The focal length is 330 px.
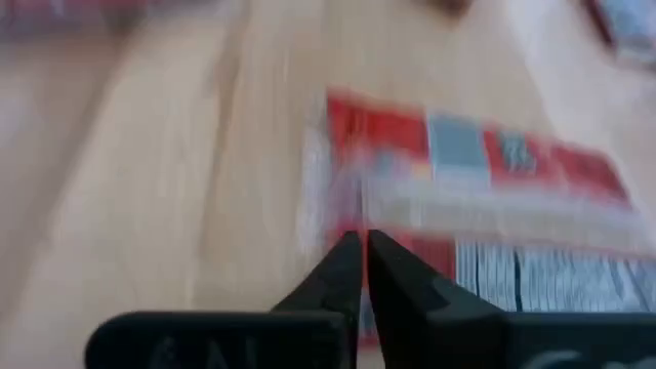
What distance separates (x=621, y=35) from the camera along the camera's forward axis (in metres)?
0.271

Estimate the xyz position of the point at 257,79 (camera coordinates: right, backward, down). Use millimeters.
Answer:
(-34, -158, -51)

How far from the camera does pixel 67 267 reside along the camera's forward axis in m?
0.101

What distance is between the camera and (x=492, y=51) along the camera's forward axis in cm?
22.6

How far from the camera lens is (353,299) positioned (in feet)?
0.205

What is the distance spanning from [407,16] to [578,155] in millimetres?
134

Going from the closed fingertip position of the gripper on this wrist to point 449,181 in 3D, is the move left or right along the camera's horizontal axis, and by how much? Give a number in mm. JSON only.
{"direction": "right", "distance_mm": 43}

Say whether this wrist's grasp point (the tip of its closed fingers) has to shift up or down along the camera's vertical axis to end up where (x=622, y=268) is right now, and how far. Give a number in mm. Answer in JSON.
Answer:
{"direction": "down", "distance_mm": 20}

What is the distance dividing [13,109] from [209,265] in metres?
0.093

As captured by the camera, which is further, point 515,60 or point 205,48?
point 515,60

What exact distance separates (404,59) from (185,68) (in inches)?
4.73

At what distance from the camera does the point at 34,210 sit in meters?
0.106

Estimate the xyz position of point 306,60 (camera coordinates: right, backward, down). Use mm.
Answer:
(-12, -173, -65)

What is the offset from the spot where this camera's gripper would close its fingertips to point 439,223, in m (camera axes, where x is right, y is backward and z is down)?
(0.034, -0.026, -0.003)

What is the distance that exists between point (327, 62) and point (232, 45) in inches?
1.93

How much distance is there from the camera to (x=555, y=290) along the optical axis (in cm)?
13.6

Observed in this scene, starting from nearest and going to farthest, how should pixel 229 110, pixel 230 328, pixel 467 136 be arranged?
pixel 230 328 < pixel 229 110 < pixel 467 136

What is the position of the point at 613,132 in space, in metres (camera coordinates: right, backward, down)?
(0.187, -0.217, -0.035)

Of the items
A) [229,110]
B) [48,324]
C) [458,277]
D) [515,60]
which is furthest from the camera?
[515,60]

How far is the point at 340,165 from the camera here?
5.59 inches

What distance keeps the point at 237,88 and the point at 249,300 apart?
94 millimetres

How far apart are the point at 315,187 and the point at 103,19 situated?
0.381 feet

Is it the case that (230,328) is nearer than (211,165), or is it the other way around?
(230,328)

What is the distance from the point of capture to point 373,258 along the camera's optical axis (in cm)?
9.1

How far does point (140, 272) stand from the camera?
0.346ft

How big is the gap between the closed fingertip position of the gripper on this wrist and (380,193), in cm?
3.3
